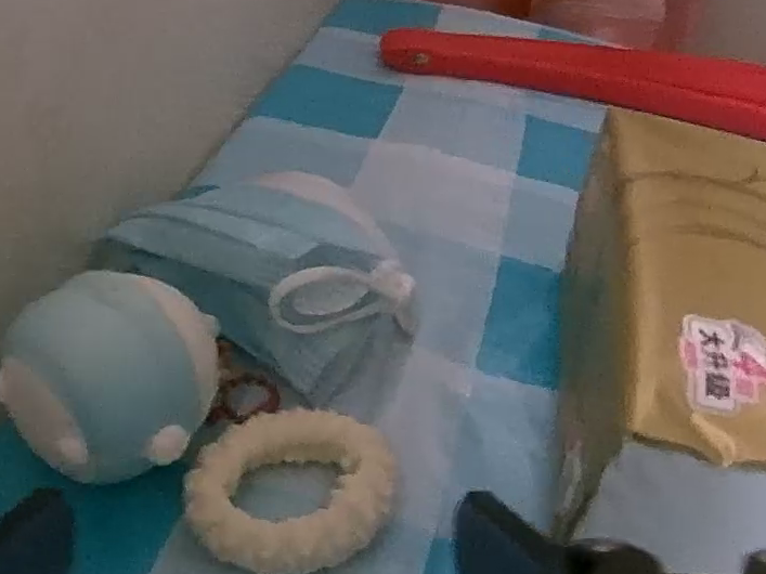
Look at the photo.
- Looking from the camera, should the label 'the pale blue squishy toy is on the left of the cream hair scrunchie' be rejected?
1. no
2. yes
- 1
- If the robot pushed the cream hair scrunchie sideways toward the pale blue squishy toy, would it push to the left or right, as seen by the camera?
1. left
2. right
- 1
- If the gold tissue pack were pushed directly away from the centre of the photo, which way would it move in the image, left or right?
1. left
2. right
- 2
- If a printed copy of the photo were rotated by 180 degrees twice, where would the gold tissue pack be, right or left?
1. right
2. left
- 1
